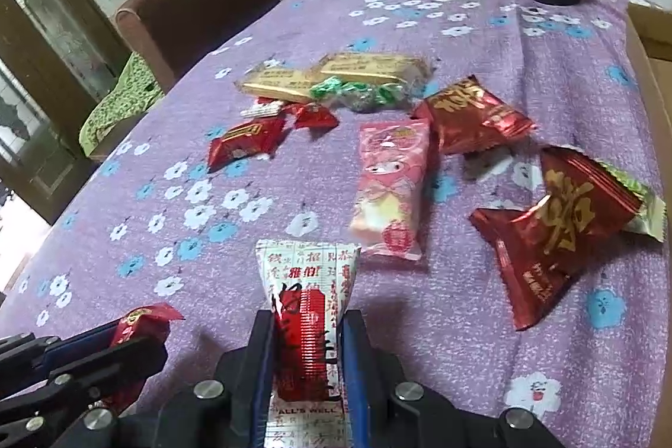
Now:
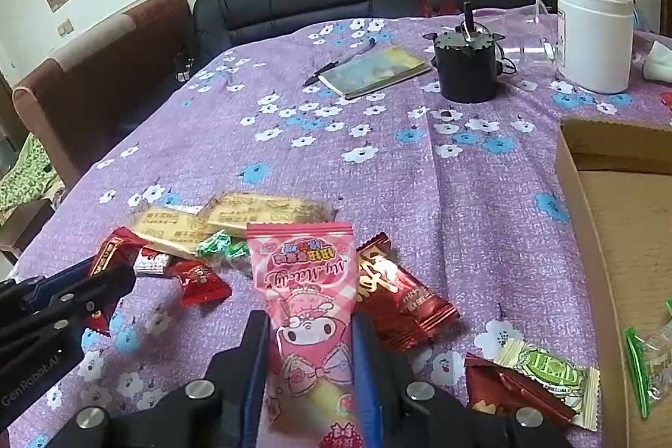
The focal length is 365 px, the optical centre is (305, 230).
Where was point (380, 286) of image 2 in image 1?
[469, 103]
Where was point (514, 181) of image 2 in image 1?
[590, 57]
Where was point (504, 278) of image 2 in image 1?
[578, 119]
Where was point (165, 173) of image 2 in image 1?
[280, 51]
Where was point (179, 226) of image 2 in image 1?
[294, 78]
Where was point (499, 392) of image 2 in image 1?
[571, 171]
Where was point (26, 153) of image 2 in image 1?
[127, 76]
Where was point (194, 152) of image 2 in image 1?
[306, 36]
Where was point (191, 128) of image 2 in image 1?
[303, 21]
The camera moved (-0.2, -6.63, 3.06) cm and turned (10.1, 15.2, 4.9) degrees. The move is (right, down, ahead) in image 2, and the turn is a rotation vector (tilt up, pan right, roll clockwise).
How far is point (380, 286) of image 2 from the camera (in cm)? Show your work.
Match in image 1: (469, 103)
Lens distortion: too large to triangulate
Depth ~ 16.7 cm
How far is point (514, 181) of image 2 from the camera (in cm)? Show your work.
Match in image 1: (590, 57)
Lens distortion: too large to triangulate
Depth ~ 20.6 cm
